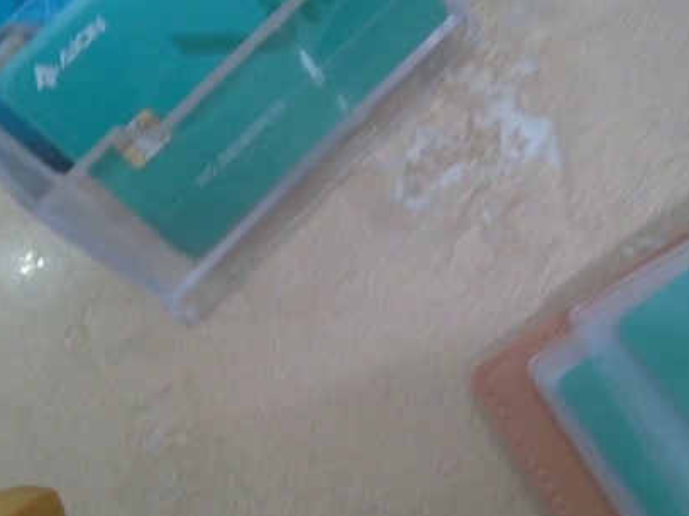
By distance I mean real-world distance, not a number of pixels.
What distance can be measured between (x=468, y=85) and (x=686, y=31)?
54 mm

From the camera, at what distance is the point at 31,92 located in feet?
0.451

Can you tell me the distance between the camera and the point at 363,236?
0.162 metres

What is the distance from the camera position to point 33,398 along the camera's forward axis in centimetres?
17.2

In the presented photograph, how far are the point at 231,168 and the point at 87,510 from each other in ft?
0.291

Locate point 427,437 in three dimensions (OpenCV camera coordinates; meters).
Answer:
(0.019, 0.040, 0.145)

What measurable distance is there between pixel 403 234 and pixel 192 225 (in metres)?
0.050

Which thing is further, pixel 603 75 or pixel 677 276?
pixel 603 75

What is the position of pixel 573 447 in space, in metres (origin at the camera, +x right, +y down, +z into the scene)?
(0.049, 0.040, 0.137)

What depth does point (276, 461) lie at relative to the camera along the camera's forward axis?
0.499ft

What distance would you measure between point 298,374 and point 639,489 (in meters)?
0.077

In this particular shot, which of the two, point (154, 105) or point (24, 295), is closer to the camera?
point (154, 105)

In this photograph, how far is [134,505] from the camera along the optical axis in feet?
0.518

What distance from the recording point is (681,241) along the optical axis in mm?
143

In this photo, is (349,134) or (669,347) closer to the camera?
(669,347)

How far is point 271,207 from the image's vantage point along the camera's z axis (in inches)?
6.66

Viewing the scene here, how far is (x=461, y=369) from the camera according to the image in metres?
0.147

